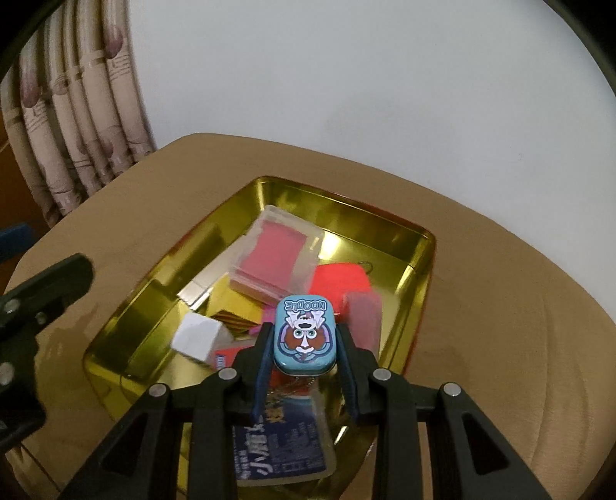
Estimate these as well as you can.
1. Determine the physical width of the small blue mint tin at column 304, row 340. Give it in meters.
0.029 m
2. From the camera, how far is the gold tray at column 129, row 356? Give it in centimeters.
16.4 cm
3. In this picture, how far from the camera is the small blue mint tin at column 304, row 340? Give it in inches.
4.3 in
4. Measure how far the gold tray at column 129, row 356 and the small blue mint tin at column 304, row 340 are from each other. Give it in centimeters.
17.9 cm
